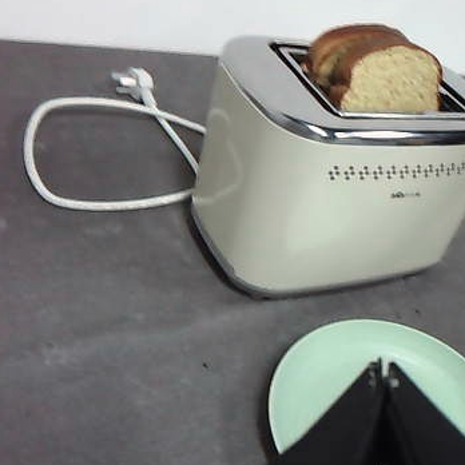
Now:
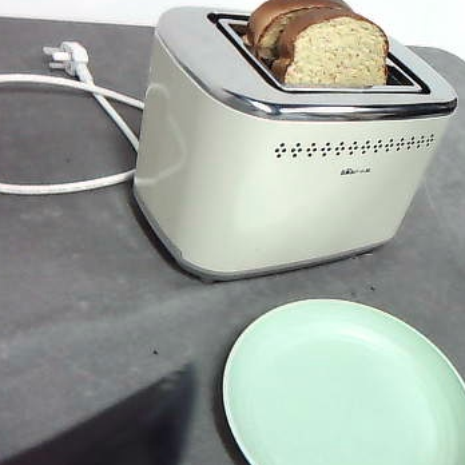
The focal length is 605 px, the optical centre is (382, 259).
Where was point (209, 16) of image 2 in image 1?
[270, 45]
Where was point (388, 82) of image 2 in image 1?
[440, 109]
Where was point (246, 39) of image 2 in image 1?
[305, 67]
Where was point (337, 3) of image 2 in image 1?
[393, 33]
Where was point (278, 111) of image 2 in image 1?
[333, 135]
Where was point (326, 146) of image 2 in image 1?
[378, 169]
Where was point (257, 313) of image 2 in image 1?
[304, 331]
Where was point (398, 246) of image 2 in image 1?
[444, 270]
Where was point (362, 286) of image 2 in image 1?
[407, 309]
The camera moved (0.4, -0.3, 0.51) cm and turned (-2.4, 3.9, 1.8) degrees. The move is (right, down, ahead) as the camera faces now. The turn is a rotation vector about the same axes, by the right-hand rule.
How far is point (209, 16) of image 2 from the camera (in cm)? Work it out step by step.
Match in image 1: (270, 45)
Lens distortion: small
Corrected for the turn = (270, 45) rotated by (2.4, -3.9, -1.8) degrees = (217, 17)
Parallax in x = 217 − 209 = 8 px, too small to triangulate
Depth ≈ 48.5 cm
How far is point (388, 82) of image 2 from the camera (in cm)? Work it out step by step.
Match in image 1: (440, 109)
Lens distortion: small
Corrected for the turn = (440, 109) rotated by (2.4, -3.9, -1.8) degrees = (394, 81)
Parallax in x = 394 − 388 = 6 px, too small to triangulate
Depth ≈ 53.0 cm
